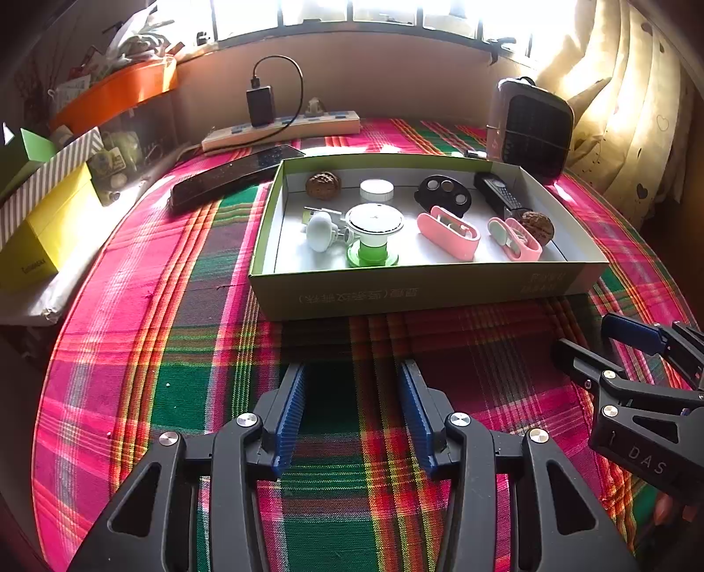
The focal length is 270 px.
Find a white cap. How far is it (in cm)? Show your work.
Position in the image: (376, 190)
Edges: (360, 190), (393, 190)
Size in pixels = 393 - 360 = 33 px
True size ~ 2.6 cm
Distance from the camera = focal length * true size / size in pixels = 270 * 2.6 / 33 = 21.3 cm
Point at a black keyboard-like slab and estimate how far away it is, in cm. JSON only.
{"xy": [233, 176], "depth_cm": 25.1}
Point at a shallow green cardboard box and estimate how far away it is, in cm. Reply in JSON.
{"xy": [423, 293], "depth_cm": 13.6}
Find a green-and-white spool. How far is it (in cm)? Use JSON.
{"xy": [373, 233], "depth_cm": 14.2}
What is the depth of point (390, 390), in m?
0.123
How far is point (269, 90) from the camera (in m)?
0.311
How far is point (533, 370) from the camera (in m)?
0.125
